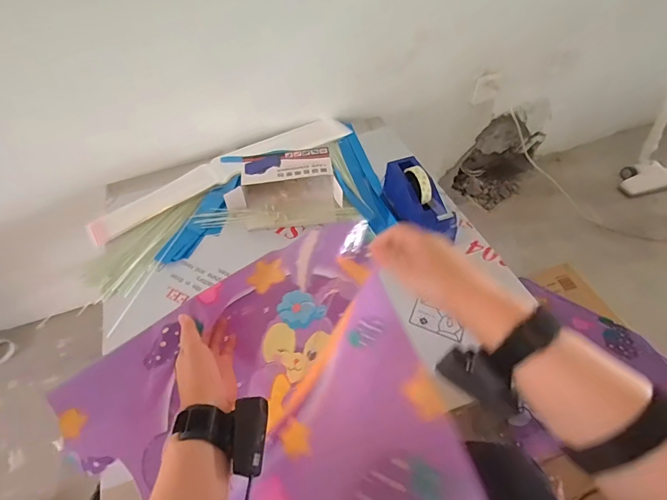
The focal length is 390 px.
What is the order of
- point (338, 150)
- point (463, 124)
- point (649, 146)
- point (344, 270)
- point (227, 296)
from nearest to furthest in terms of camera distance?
point (227, 296), point (344, 270), point (338, 150), point (463, 124), point (649, 146)

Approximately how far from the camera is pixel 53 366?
1107mm

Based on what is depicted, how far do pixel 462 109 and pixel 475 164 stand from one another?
479mm

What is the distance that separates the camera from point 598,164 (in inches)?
60.45

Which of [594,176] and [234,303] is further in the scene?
[594,176]

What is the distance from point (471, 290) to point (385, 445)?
0.560ft

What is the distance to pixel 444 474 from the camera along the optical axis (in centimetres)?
39.0

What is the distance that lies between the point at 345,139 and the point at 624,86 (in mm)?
1089

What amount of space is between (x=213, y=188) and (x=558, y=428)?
81.4 cm

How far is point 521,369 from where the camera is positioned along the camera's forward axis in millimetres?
352

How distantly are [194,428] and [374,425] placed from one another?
178 mm

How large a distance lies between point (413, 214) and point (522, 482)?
491mm

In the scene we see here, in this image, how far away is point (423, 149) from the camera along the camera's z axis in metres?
1.31

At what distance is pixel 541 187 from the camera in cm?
145.7

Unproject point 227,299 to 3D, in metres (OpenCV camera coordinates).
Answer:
(-0.148, 0.068, 0.529)

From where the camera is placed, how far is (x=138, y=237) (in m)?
0.87

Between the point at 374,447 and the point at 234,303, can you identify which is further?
the point at 234,303

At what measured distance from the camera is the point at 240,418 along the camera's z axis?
0.40 meters

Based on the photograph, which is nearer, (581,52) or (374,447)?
(374,447)

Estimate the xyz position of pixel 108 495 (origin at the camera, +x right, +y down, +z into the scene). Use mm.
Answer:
(-328, 359, 541)

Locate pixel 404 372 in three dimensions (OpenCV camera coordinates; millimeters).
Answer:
(70, 126, 413)

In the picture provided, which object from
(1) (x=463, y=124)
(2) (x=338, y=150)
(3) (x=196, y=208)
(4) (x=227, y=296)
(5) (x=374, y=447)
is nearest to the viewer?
(5) (x=374, y=447)

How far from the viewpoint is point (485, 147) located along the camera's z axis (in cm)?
145.2
